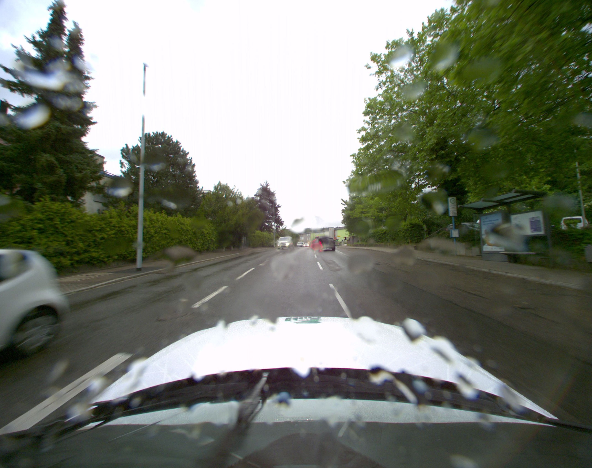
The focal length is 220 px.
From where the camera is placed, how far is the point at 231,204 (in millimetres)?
24722

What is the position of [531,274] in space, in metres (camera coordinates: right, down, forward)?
(7.67, 1.36, 7.34)

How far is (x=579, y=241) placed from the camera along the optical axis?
8123mm

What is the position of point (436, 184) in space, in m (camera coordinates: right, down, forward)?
(9.44, -3.27, 15.36)

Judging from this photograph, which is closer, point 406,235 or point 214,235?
point 406,235

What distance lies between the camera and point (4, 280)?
272 cm

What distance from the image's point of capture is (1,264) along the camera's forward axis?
8.71 feet

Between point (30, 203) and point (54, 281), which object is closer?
point (54, 281)

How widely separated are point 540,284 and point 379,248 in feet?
57.4

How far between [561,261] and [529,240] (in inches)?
77.4

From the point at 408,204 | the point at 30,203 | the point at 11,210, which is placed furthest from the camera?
the point at 408,204

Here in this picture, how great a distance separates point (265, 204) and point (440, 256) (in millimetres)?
43844

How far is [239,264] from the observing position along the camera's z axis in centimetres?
1271

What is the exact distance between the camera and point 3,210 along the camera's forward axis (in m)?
7.36

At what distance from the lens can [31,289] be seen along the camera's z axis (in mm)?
2980

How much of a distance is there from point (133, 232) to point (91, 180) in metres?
3.15

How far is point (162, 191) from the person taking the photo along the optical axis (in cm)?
2104

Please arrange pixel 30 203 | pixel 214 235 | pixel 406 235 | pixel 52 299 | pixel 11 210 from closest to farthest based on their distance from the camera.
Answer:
1. pixel 52 299
2. pixel 11 210
3. pixel 30 203
4. pixel 406 235
5. pixel 214 235

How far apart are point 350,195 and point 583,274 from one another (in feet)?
120

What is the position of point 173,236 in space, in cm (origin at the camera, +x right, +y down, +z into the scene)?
(-952, 26, 1659)

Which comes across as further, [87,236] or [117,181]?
[117,181]

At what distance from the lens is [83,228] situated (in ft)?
32.1

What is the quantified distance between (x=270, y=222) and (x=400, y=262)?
137 feet
